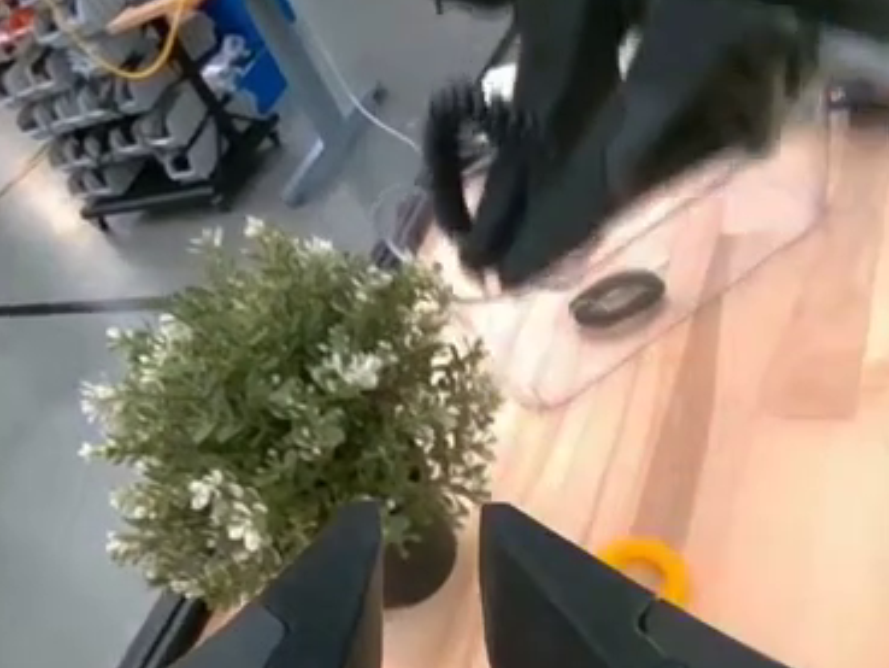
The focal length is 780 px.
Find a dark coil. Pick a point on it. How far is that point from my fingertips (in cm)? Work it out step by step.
Where the fingertips would meet: at (435, 543), depth ≈ 11.0 cm
Dark coil: at (617, 302), depth ≈ 51.3 cm
Forward = object depth - fingertip depth = 51.3 - 11.0 = 40.3 cm
Right of the fingertips ≈ 15.8 cm
Down from the fingertips ≈ -8.8 cm
Distance = √(forward² + right² + down²) = √(40.3² + 15.8² + (-8.8)²) = 44.2 cm
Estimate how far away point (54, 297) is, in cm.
350.0
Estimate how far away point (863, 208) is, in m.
0.479
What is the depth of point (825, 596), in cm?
34.6
